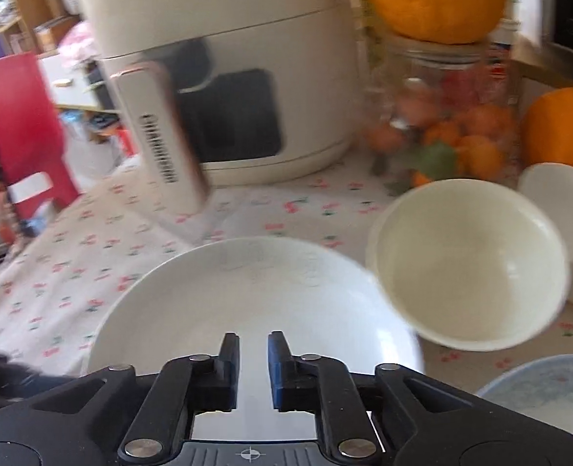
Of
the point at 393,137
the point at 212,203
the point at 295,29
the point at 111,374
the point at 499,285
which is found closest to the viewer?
the point at 111,374

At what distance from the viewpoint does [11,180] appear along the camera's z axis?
394 mm

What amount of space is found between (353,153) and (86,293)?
0.265m

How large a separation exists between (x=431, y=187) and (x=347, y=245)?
7.3 cm

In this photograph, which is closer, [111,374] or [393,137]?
[111,374]

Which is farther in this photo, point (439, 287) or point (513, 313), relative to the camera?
point (439, 287)

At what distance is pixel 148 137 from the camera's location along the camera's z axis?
0.726ft

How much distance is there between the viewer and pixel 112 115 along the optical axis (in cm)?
94.6

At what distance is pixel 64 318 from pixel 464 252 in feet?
0.971

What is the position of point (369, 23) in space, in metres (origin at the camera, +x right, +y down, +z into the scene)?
(0.091, -0.220, 0.333)

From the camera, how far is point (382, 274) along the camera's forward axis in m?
0.188

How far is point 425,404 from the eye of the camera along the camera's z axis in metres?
0.075

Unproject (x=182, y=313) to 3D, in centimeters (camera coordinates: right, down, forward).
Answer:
(-5.8, 4.5, 19.4)

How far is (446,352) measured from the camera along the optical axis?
188mm

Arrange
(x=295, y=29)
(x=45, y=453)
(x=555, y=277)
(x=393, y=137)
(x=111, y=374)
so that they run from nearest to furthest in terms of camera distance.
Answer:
(x=45, y=453) → (x=111, y=374) → (x=555, y=277) → (x=295, y=29) → (x=393, y=137)

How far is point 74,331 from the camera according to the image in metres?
0.231

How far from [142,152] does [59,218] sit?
0.185m

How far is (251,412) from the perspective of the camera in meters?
0.170

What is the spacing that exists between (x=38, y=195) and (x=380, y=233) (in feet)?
1.541

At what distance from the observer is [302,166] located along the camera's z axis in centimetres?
30.6

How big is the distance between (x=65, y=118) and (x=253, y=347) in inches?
55.40

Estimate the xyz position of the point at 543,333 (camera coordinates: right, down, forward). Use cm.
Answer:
(16.7, 6.0, 18.5)

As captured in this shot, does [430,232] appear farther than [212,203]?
No
